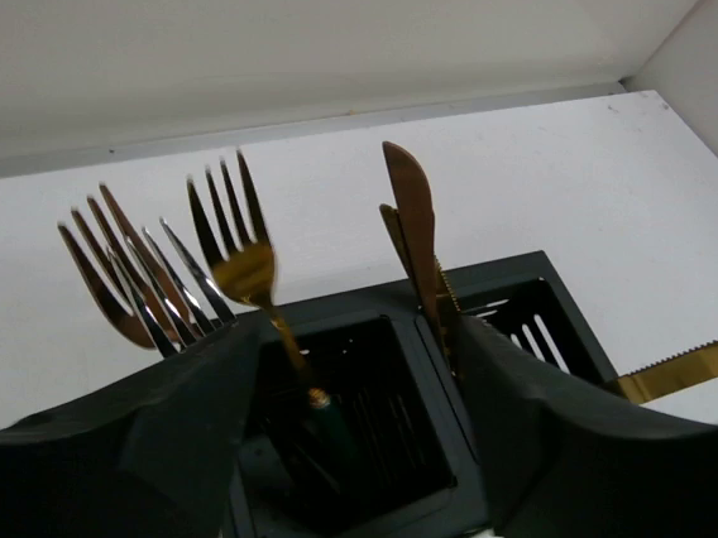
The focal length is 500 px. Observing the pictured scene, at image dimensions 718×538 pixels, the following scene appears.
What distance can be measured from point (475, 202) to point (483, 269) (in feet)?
0.735

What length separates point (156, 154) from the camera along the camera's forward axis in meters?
0.404

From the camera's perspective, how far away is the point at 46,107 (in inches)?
14.57

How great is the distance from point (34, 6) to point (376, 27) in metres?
0.250

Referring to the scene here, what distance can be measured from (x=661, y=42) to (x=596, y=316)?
449 millimetres

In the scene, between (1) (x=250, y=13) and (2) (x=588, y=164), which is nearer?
(1) (x=250, y=13)

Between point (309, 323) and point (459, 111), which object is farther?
point (459, 111)

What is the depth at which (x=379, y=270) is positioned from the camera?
1.270ft

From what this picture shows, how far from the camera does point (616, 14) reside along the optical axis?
548 mm

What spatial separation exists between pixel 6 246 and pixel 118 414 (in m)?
0.316

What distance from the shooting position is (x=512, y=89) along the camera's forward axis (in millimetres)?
585

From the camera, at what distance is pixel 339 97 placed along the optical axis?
1.598 feet

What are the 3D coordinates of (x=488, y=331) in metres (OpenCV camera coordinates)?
(0.033, 0.016, 0.124)

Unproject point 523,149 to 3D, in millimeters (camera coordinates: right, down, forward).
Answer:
(173, -125, 513)

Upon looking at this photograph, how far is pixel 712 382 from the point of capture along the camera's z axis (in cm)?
41.2

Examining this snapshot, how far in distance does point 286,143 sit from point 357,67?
102 millimetres

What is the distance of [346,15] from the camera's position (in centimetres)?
40.5

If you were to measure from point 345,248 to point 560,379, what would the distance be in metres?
0.305

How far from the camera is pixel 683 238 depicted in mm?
504

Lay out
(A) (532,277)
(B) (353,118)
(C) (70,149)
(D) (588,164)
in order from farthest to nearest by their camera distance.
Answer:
(D) (588,164) → (B) (353,118) → (C) (70,149) → (A) (532,277)

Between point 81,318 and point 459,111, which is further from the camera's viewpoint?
point 459,111

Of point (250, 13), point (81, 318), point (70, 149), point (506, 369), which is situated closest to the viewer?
point (506, 369)

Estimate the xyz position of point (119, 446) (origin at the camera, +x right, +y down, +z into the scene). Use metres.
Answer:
(-0.034, 0.026, 0.071)
